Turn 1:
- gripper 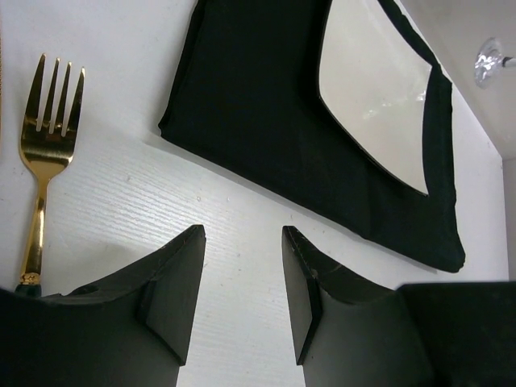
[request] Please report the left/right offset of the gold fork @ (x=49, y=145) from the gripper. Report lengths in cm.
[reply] Left 10.2 centimeters.
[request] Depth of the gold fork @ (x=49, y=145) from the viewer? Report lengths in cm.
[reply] 16.0 centimeters.
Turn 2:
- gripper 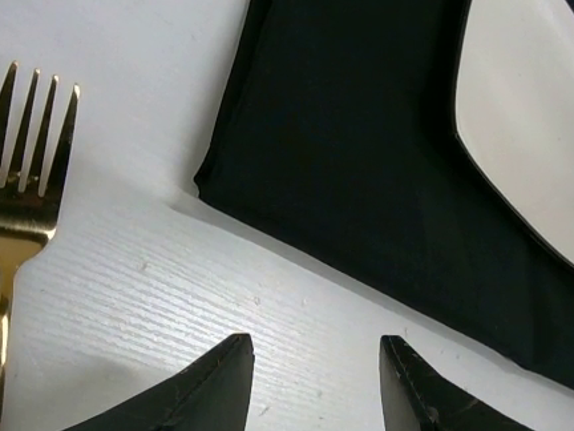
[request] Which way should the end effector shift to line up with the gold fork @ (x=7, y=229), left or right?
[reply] Left.
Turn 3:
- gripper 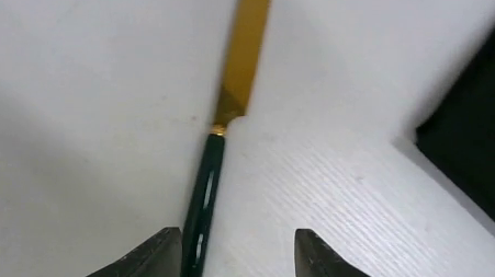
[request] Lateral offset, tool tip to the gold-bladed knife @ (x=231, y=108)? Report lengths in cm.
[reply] Left 0.9 centimeters.
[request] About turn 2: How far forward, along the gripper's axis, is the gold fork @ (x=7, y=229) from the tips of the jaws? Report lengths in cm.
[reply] 3.3 centimeters.
